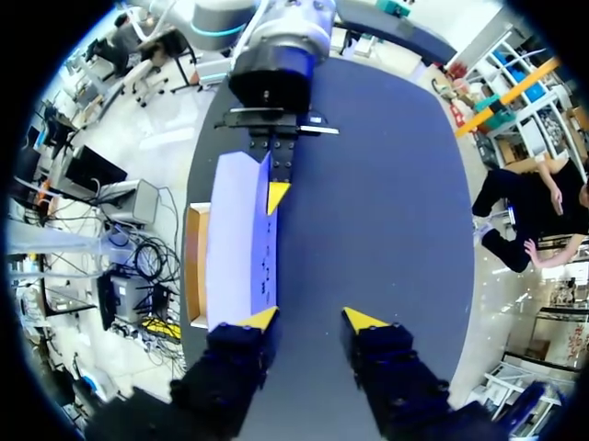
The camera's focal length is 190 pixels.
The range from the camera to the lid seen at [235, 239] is 134 mm.
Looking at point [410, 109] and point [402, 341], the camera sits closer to point [402, 341].
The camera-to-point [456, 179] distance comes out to 398 mm.
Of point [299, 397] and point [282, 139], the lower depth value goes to point [282, 139].
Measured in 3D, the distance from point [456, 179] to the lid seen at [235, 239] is 557 mm.
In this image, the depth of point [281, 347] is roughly 298 mm.
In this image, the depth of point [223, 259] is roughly 127 mm.
